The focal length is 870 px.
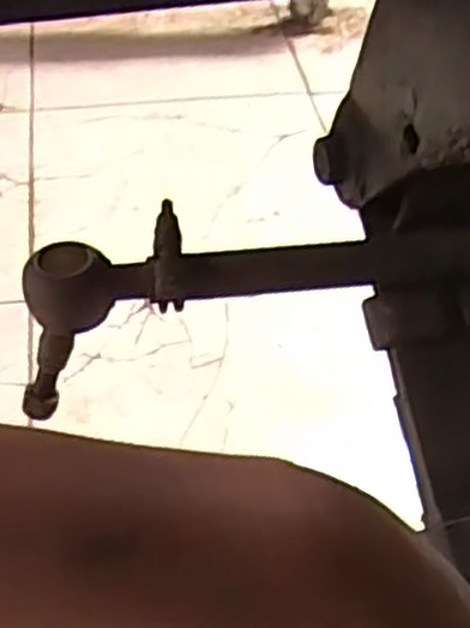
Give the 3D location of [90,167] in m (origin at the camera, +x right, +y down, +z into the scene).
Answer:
(-0.177, -0.177, 1.079)

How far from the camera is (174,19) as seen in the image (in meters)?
1.222

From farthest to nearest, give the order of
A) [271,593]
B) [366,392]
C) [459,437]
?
[366,392] → [459,437] → [271,593]

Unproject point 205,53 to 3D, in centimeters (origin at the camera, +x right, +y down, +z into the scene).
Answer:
(-4.2, -36.4, 126.1)

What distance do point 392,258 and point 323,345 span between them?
0.483m

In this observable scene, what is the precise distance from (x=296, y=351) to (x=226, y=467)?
2.147ft

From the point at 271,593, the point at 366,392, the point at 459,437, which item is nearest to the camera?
the point at 271,593

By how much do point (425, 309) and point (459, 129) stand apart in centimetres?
11.8

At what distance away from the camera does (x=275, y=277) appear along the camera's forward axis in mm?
407

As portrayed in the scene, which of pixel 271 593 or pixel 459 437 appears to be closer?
pixel 271 593

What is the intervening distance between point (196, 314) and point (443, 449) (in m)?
0.511

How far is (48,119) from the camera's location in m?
1.130

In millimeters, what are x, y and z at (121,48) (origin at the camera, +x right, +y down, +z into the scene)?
(-157, -363, 1232)

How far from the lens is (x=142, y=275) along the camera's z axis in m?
0.394

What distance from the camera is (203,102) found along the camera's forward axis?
1.175 m

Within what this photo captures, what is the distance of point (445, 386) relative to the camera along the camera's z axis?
16.01 inches

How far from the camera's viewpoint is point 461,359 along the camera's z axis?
407mm

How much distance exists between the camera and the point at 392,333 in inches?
16.20

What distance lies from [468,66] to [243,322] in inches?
23.90

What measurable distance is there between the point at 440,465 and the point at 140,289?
16.0 centimetres

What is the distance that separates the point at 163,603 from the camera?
213mm

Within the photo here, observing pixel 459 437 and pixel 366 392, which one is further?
pixel 366 392
